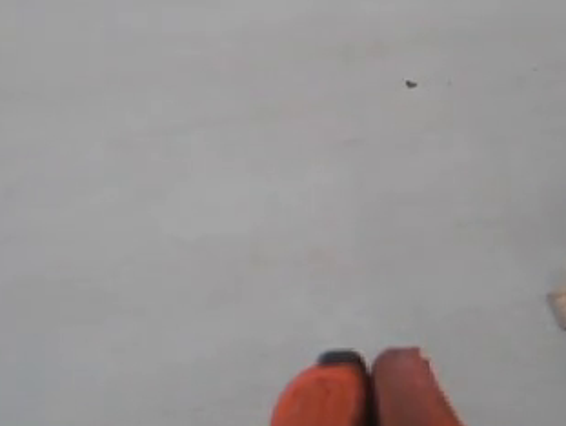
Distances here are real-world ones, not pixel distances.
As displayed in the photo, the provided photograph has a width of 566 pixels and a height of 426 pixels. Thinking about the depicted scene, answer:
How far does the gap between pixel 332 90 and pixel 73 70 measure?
0.127m

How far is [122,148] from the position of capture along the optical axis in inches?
16.81

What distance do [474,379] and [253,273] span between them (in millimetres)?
107

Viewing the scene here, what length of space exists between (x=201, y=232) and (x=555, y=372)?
171 mm

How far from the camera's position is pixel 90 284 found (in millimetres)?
394

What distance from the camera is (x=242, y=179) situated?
0.425 metres

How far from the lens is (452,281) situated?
1.348 ft

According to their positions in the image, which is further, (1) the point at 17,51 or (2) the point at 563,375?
(1) the point at 17,51

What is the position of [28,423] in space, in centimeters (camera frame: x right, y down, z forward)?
(-9.8, 8.2, 36.6)

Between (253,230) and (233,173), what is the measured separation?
31mm

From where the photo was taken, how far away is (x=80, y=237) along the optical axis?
0.404 metres

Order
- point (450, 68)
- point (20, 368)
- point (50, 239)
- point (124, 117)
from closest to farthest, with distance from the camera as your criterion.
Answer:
1. point (20, 368)
2. point (50, 239)
3. point (124, 117)
4. point (450, 68)

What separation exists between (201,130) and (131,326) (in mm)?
103

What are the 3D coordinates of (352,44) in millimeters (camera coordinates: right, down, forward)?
(36, -89, 469)

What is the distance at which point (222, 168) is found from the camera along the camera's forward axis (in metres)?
0.427

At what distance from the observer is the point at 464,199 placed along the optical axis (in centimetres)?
43.2

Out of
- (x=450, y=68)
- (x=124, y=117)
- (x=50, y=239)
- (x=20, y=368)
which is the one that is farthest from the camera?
(x=450, y=68)

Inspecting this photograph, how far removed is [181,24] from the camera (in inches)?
18.27

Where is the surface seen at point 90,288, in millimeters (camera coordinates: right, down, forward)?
(-82, 32, 393)

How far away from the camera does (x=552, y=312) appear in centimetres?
40.8

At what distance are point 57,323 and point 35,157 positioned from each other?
0.266 feet

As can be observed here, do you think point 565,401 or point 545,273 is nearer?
point 565,401
